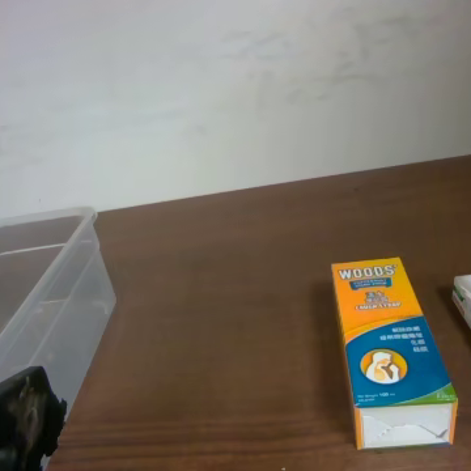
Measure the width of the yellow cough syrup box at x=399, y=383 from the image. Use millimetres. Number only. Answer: 55
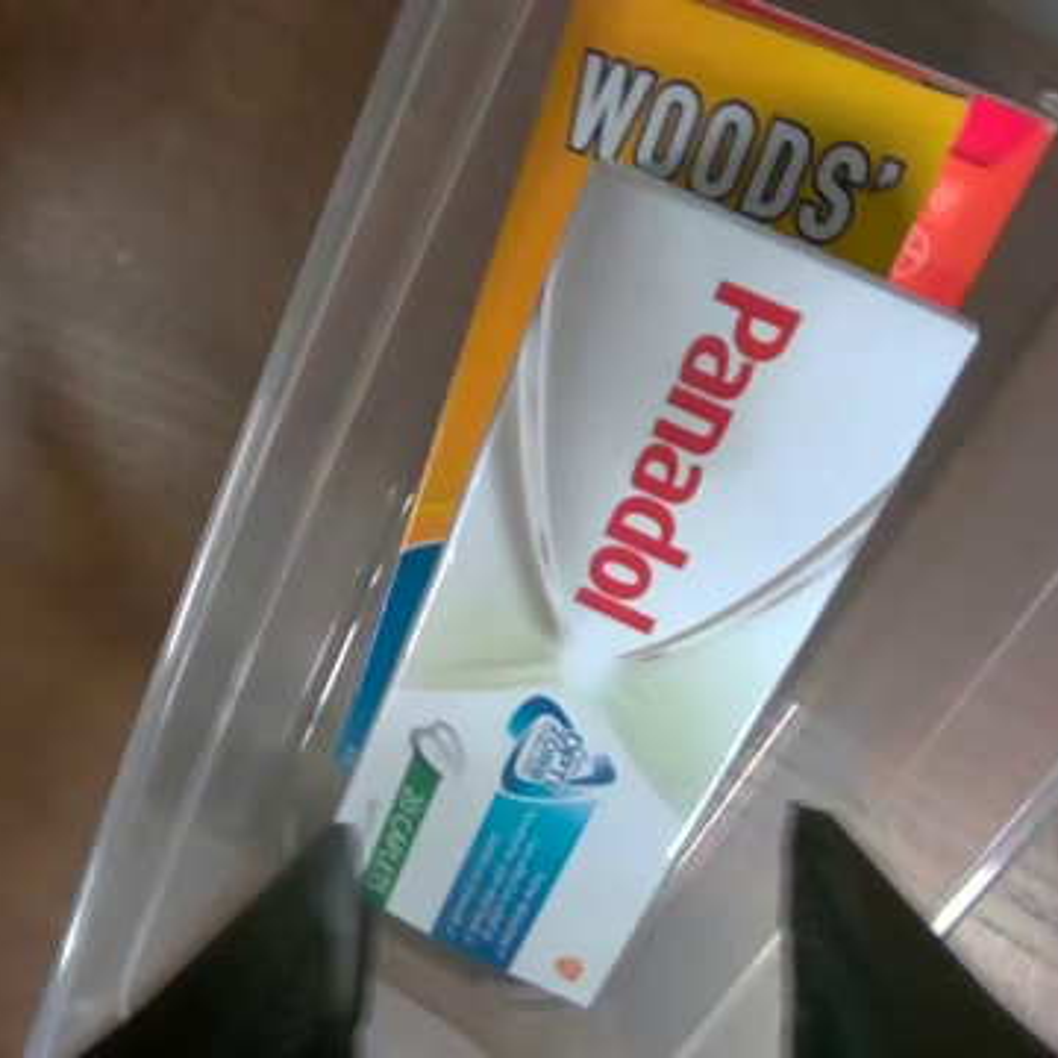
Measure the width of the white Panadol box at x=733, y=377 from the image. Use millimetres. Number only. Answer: 49
